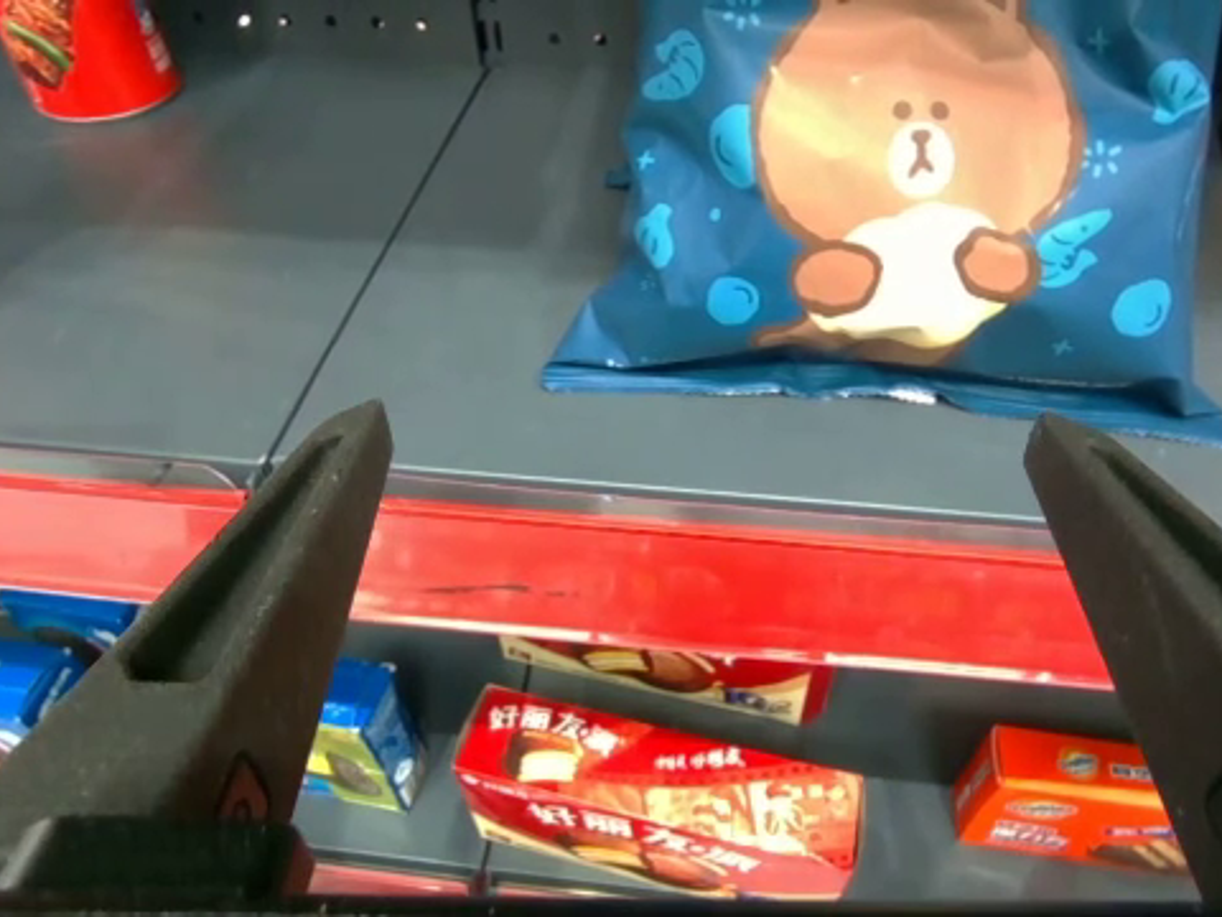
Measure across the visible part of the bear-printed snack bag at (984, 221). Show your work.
Actual span: about 14.8 cm
Edge pixels: (630, 221), (1197, 221)
Span in pixels = 1197 - 630 = 567 px
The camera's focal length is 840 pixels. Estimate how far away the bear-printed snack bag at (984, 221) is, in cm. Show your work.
Distance from the camera = focal length * actual span / span in pixels = 840 * 14.8 / 567 = 21.9 cm
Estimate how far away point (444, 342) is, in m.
0.269
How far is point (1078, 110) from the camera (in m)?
0.202
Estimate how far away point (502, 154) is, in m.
0.345
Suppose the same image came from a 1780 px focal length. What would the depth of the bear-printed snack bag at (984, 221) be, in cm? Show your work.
Distance from the camera = focal length * actual span / span in pixels = 1780 * 14.8 / 567 = 46.5 cm
